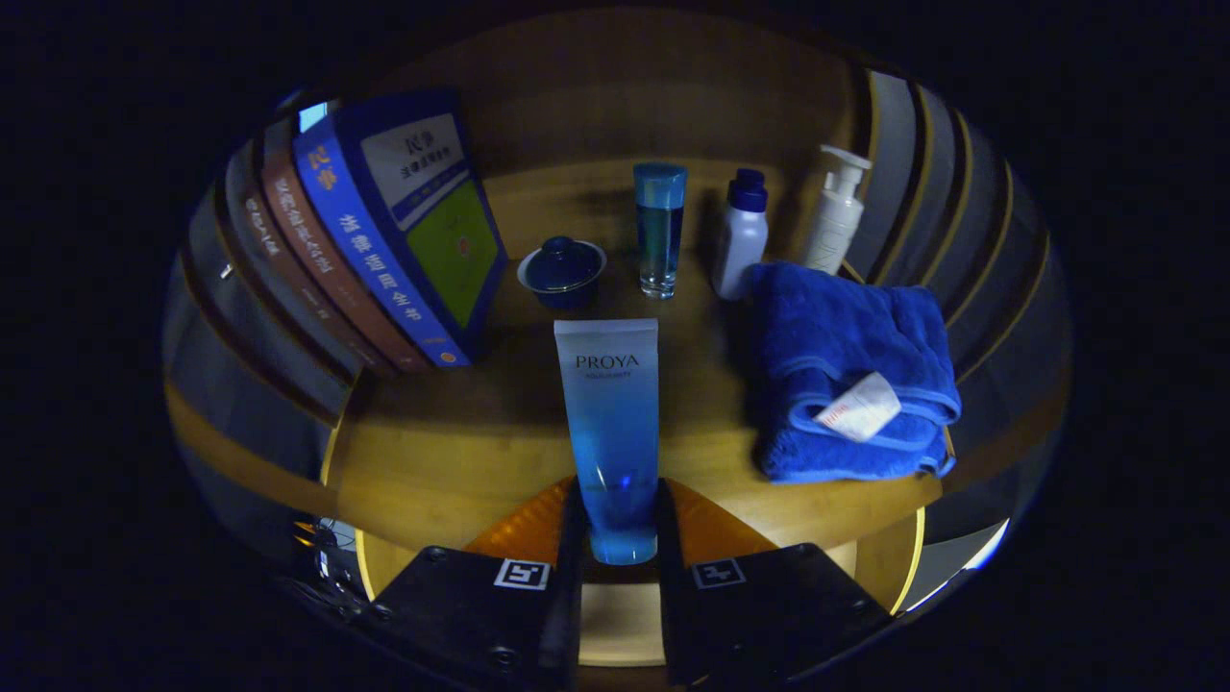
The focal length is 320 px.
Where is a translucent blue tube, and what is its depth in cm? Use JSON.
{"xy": [608, 347], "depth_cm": 9.7}
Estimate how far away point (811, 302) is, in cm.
15.8
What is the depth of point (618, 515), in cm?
11.4
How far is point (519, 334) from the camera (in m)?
0.265
